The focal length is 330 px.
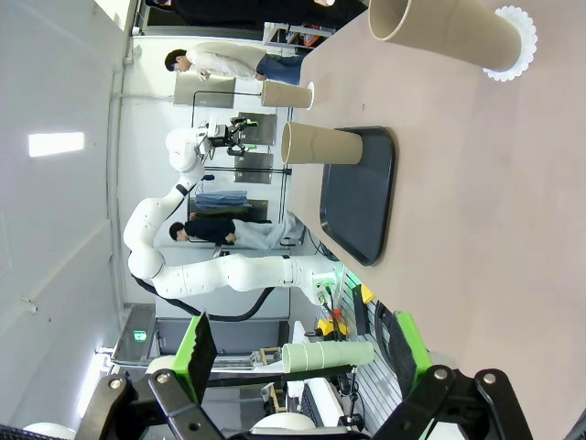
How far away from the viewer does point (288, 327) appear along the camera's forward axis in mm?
5042

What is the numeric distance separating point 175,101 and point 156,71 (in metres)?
0.52

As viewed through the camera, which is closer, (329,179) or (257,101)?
(329,179)

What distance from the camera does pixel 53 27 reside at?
5.810 ft

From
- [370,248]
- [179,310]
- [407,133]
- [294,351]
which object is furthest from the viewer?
[179,310]

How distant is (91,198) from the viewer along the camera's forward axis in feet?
10.62

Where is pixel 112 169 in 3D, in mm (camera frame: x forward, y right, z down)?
(3702, -2341, -750)

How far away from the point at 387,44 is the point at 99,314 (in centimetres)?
418.6

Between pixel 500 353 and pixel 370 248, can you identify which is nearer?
pixel 500 353

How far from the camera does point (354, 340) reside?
39.74 inches

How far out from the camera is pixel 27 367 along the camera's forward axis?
1677 millimetres

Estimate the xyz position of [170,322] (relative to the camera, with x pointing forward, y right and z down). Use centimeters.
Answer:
(453.9, -187.6, 137.8)

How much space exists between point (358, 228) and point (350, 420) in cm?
61.3

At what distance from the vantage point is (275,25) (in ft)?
9.28

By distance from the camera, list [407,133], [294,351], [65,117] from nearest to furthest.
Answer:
[407,133]
[294,351]
[65,117]

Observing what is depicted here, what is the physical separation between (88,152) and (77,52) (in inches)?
43.51

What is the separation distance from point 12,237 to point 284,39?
329.4 centimetres

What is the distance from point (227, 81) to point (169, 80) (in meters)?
0.77

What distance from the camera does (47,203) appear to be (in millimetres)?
2254

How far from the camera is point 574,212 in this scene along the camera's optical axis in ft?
0.75

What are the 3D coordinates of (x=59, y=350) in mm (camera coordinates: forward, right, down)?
(2399, -2226, 1139)

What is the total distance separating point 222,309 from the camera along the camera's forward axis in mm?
4573

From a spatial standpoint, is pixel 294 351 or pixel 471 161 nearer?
pixel 471 161
